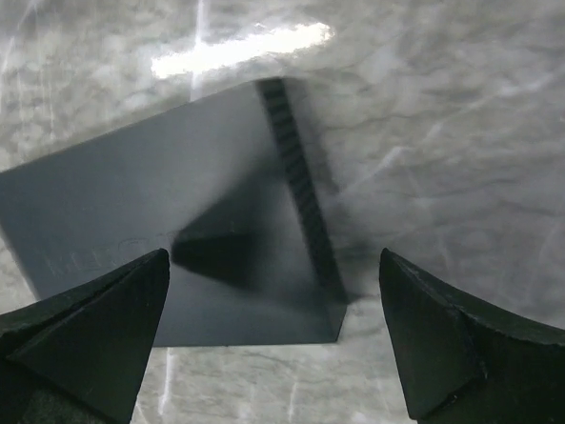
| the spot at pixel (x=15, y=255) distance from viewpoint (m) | 0.19 |
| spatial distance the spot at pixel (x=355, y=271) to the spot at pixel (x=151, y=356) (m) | 0.14 |
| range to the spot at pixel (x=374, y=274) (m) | 0.15 |
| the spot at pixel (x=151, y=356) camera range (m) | 0.22 |
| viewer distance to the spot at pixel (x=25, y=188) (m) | 0.17 |
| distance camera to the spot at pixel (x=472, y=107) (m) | 0.12 |
